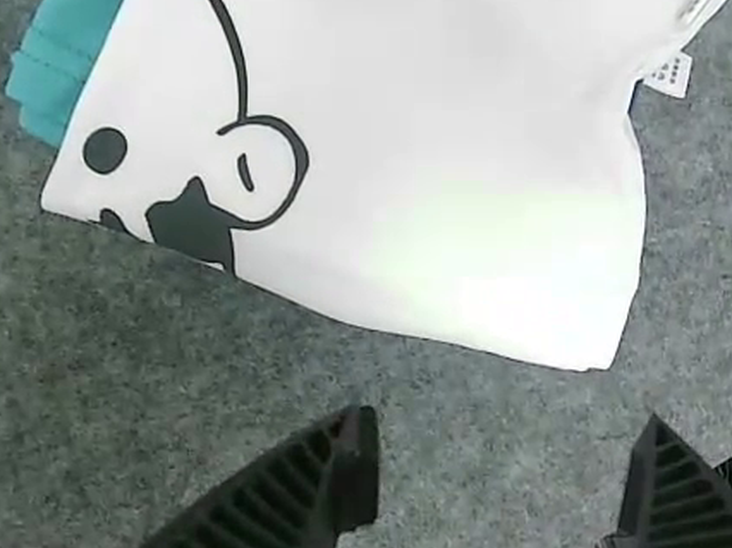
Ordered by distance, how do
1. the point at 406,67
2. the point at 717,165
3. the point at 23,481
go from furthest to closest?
the point at 717,165 → the point at 23,481 → the point at 406,67

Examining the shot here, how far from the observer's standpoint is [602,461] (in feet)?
0.907

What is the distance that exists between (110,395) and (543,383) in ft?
0.476

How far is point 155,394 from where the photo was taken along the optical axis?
0.805ft

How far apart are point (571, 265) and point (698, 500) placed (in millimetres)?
97

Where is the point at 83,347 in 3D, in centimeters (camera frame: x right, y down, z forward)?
(-8.7, 2.3, 24.7)

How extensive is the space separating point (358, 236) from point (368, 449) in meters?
0.075

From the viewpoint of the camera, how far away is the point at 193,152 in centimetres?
19.0

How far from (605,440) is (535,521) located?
1.58 inches

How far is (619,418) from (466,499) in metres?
0.066

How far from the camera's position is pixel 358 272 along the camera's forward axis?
189 millimetres

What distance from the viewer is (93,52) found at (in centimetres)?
20.5

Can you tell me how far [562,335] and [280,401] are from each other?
0.101 meters

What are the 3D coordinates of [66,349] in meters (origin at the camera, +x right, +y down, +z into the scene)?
(-0.091, 0.023, 0.246)

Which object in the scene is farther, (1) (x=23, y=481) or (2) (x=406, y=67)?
(1) (x=23, y=481)

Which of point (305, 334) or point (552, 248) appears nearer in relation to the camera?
point (552, 248)

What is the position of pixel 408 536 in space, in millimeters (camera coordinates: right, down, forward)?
(14, 87, 254)

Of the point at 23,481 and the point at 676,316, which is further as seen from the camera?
the point at 676,316

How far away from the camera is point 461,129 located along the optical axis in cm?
18.8

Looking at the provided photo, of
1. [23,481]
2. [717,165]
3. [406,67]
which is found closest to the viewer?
[406,67]

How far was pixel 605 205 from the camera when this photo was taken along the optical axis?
0.631 feet

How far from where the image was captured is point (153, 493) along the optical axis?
23.8cm

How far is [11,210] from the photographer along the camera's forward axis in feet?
0.813
